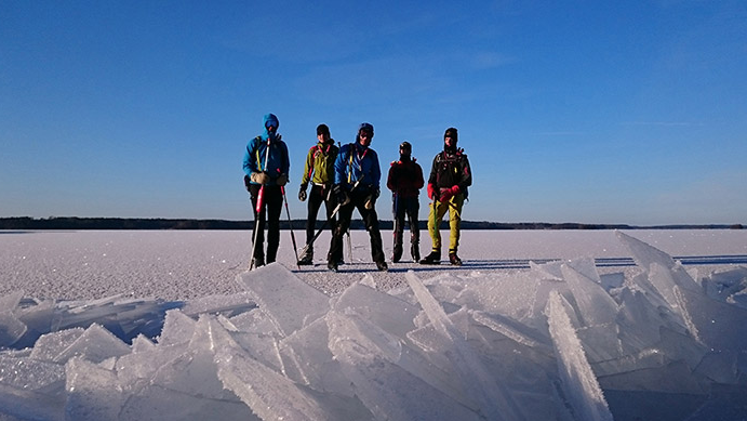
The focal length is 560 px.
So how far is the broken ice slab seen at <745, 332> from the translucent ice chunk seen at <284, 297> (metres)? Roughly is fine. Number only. 1.8
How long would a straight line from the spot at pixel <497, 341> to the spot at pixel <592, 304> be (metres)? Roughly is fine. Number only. 0.5
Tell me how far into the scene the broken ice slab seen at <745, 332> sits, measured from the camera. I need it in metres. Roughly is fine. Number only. 2.1
